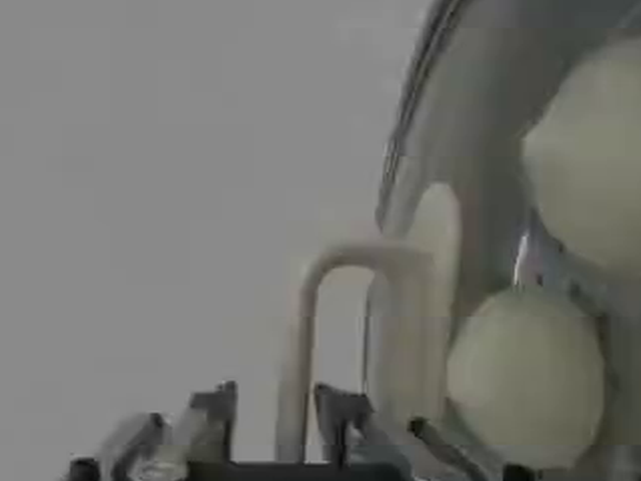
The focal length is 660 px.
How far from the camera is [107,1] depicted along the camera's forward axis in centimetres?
44.7

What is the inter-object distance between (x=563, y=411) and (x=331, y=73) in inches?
11.83

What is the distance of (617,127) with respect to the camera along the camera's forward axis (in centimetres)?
20.7

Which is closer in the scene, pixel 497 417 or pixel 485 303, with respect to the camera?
pixel 497 417

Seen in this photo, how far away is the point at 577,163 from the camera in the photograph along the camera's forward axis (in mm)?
216

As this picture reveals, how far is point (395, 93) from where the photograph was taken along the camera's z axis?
1.593ft

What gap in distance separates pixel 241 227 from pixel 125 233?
90 millimetres

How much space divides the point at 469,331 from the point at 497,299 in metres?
0.018

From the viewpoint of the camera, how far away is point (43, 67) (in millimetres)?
456

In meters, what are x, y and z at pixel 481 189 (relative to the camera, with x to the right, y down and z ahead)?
(0.071, -0.023, 0.306)

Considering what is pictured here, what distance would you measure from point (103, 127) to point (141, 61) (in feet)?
0.188

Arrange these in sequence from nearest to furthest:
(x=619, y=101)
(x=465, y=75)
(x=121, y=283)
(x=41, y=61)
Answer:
(x=619, y=101)
(x=465, y=75)
(x=41, y=61)
(x=121, y=283)

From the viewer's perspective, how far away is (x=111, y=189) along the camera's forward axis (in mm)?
490

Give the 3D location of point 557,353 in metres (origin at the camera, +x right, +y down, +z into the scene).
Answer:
(0.089, 0.043, 0.261)

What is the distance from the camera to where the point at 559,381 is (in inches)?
10.15

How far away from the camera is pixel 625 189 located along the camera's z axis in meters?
0.209

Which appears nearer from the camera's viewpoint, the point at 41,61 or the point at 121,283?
the point at 41,61
